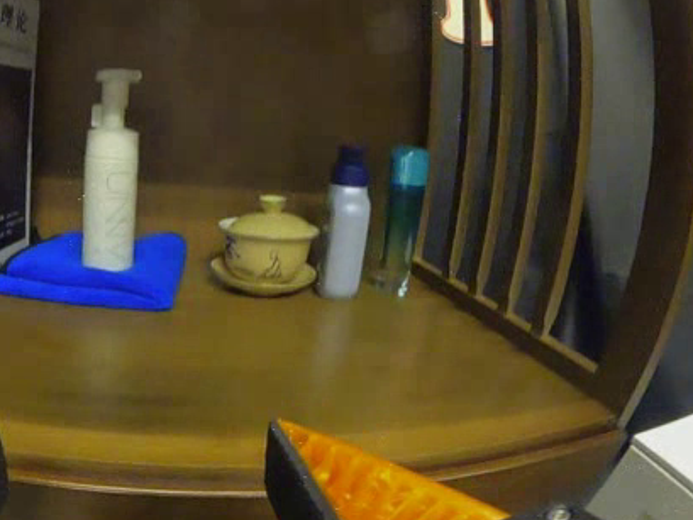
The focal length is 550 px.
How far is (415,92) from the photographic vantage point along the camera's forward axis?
0.556m

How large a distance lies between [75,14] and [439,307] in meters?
0.445

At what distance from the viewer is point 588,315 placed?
1.071 m

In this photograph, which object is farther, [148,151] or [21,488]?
[148,151]

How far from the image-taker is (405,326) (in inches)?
16.32

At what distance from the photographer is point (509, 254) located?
0.414 metres

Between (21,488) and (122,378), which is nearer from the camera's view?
(21,488)

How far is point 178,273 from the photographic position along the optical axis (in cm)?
42.8

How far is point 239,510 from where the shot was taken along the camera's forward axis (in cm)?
21.2

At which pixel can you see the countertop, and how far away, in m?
(136, 380), 0.277 m

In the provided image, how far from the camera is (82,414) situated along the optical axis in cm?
23.3

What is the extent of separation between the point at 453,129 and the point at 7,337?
1.441 feet

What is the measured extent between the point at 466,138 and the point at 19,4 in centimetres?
39.5

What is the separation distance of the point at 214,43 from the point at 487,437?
43.9 cm

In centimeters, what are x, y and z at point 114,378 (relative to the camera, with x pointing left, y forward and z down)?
(11.9, 27.3, 7.6)

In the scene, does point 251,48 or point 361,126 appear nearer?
point 251,48

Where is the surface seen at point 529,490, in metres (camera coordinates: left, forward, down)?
(-0.116, 0.275, 0.144)

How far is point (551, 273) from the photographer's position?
0.361 meters
